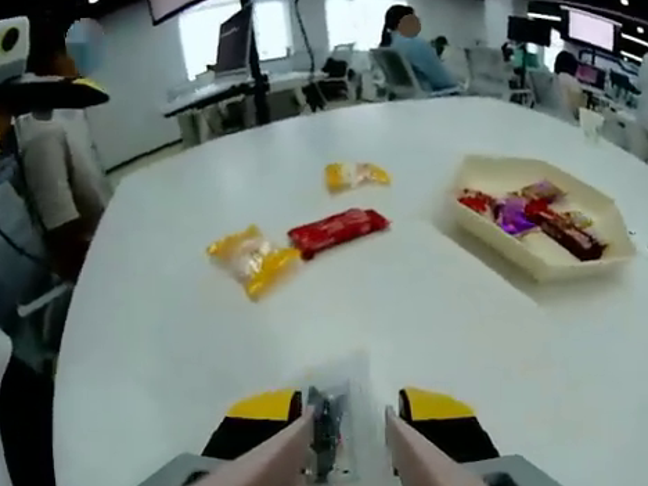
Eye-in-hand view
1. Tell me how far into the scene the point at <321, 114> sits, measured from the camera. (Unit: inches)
26.6 inches
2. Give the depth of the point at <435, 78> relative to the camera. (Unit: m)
1.504 meters
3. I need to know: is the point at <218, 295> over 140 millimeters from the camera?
Yes
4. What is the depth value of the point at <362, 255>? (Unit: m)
0.234 meters
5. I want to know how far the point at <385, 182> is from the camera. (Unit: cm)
32.3 centimeters
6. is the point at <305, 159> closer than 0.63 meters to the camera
Yes
